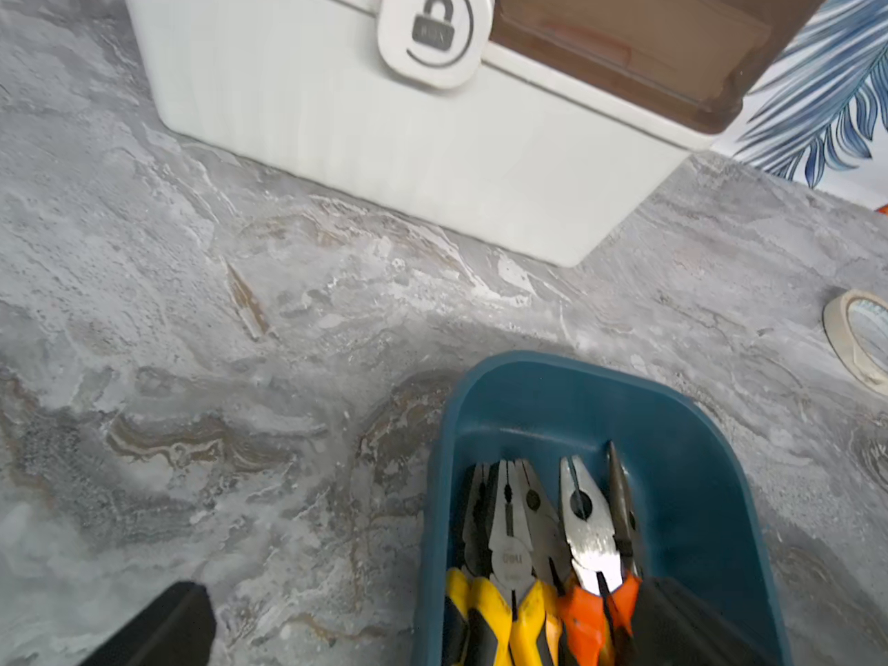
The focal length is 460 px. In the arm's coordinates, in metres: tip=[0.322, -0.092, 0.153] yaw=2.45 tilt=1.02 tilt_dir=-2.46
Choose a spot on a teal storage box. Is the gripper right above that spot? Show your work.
Teal storage box: at (541, 408)
Going straight down, the gripper lands at: (331, 621)
Error right in the picture ≈ 0.106 m
Error up in the picture ≈ 0.099 m
Picture right, in the arm's axes = (cos(yaw), sin(yaw)) = (cos(2.45), sin(2.45)) = (-0.770, 0.638)
Picture up, in the arm's axes = (-sin(yaw), cos(yaw)) = (-0.638, -0.770)
Move = error right × picture right + error up × picture up = 0.106 × (-0.770, 0.638) + 0.099 × (-0.638, -0.770) = (-0.145, -0.009) m
Goal = tip + move = (0.322, -0.092) + (-0.145, -0.009) = (0.177, -0.101) m
Distance to move = √((-0.145)² + (-0.009)²) = 0.145 m
Lined up (within 0.02 m)? 0.145 ≥ 0.02, so no
